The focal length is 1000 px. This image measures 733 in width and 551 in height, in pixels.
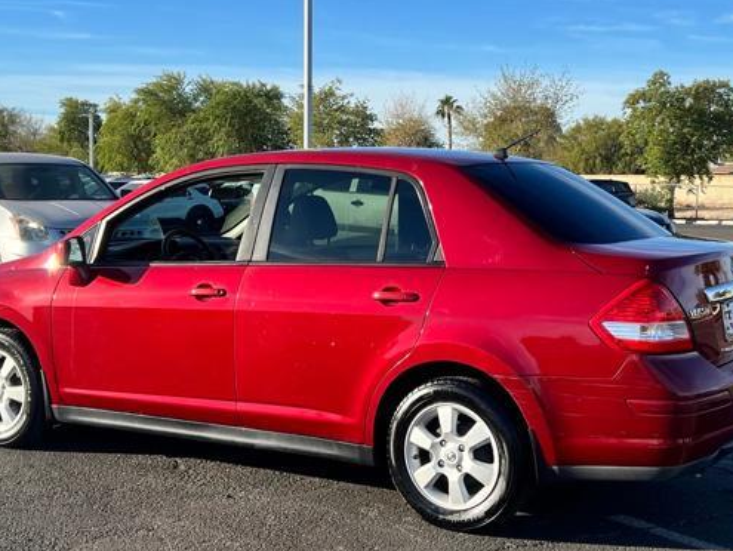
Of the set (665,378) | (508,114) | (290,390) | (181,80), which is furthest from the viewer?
(181,80)

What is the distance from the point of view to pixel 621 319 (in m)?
4.07

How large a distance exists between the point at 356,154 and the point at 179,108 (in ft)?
190

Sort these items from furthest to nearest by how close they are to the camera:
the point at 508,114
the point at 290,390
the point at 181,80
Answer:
the point at 181,80 > the point at 508,114 > the point at 290,390

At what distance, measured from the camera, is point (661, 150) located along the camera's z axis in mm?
45379

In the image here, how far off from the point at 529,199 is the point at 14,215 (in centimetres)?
794

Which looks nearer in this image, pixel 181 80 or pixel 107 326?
pixel 107 326

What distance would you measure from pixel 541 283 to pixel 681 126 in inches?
1716

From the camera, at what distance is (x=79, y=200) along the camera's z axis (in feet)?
39.5

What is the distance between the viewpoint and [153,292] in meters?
5.15

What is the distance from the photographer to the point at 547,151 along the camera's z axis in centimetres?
6065

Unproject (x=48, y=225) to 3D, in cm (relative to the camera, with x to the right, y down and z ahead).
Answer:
(-348, -54, 1093)

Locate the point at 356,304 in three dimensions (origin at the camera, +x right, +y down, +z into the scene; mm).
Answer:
(-47, 131, 4570)

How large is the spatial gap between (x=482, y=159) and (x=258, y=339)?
4.60 feet

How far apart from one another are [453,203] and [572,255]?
606 millimetres

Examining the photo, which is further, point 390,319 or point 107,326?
point 107,326

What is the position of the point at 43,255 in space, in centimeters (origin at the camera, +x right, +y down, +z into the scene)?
(-182, -11, 564)

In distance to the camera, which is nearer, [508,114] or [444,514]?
[444,514]

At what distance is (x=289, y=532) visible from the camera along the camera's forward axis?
448cm

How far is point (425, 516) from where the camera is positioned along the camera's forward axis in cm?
451

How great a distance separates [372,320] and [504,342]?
63cm

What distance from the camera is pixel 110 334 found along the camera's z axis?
528cm

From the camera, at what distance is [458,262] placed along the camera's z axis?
4.44m
